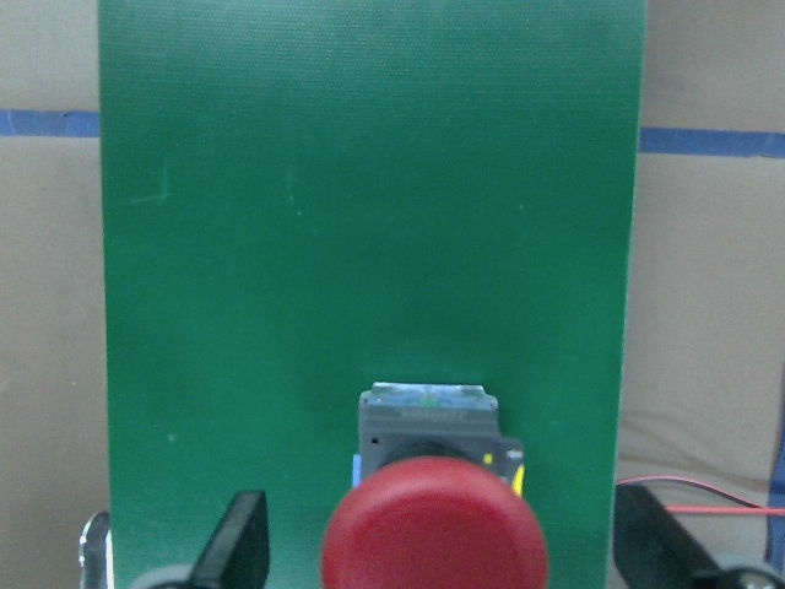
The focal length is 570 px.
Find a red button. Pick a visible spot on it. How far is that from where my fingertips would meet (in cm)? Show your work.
Where the fingertips would meet: pixel (436, 500), depth ≈ 16.0 cm
Red button: pixel (429, 522), depth ≈ 12.9 cm
Ahead = object depth - fingertip depth = 12.9 - 16.0 = -3.1 cm
Right of the fingertips ≈ -0.4 cm
Down from the fingertips ≈ -0.6 cm
Total distance = √(ahead² + right² + down²) = √((-3.1)² + (-0.4)² + (-0.6)²) = 3.2 cm
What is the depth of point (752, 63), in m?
0.222
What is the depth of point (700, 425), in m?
0.238
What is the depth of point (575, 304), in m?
0.160
